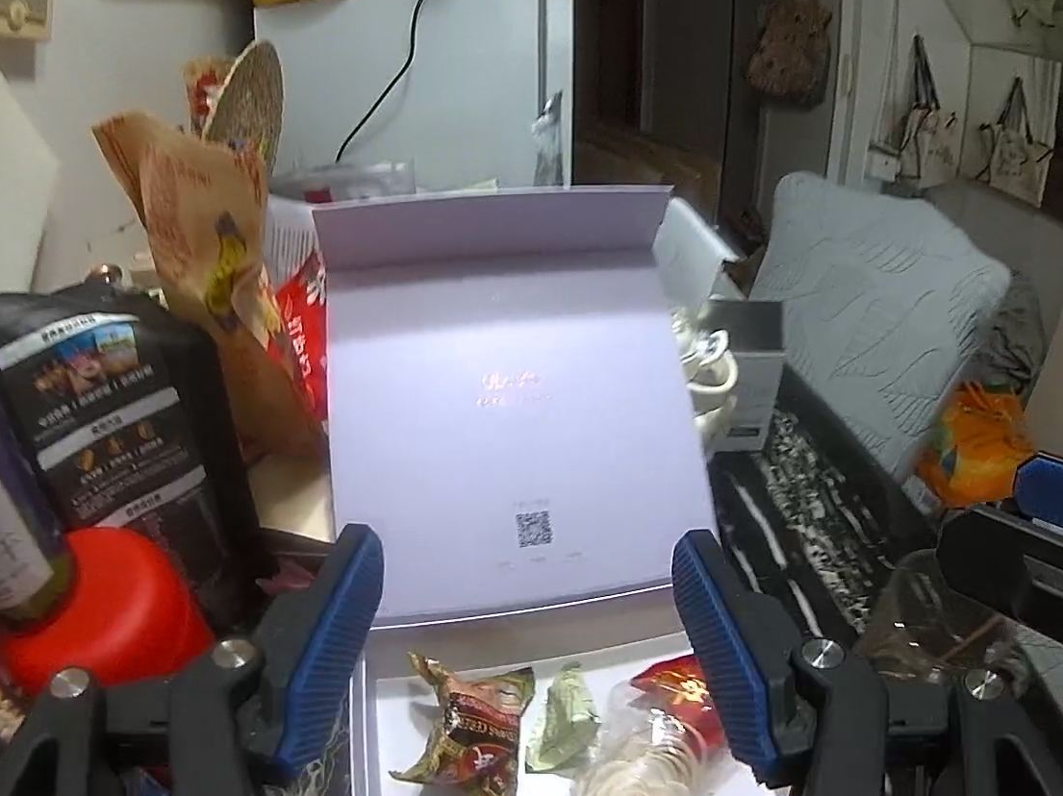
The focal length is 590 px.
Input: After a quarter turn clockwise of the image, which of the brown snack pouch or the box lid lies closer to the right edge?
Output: the box lid
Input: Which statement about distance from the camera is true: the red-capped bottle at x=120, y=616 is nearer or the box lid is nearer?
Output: the red-capped bottle is nearer
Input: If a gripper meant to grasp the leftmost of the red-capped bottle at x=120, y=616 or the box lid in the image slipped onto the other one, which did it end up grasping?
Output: the box lid
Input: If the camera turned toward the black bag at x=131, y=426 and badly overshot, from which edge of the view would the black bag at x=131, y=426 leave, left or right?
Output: right
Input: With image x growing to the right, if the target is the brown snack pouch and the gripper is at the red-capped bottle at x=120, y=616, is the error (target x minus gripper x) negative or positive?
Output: positive
